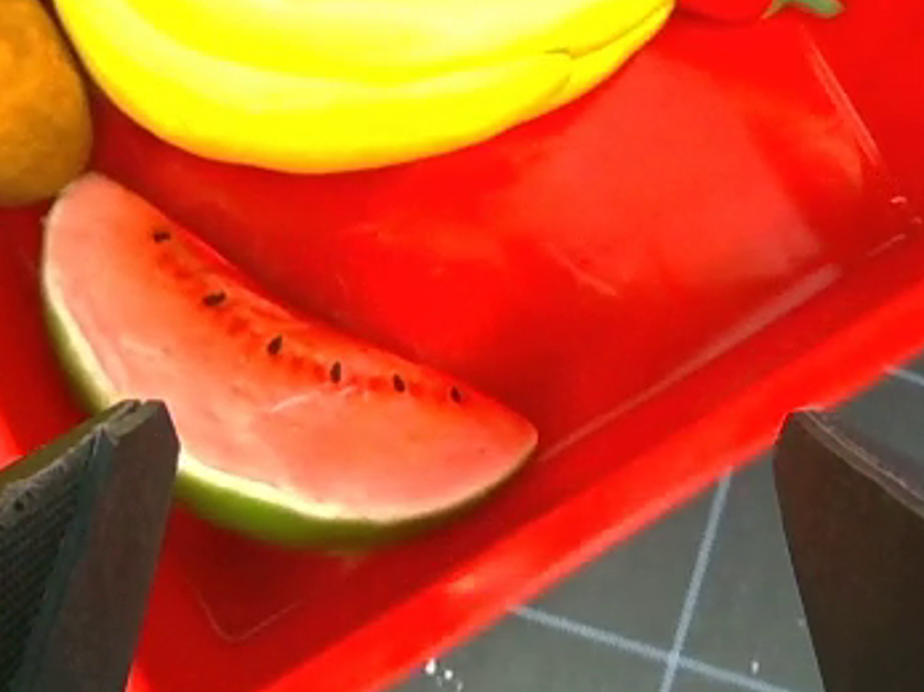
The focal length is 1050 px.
Tapping the red plastic tray near (698, 254) on its left edge sends it which way, toward the centre or away from the centre of the image?
[1] away from the centre
[2] toward the centre
Answer:
[1]
If the robot shifts sideways to the camera's left, does it go away from or toward the watermelon slice near (320, 440)?
[1] toward
[2] away from
Answer:
[1]
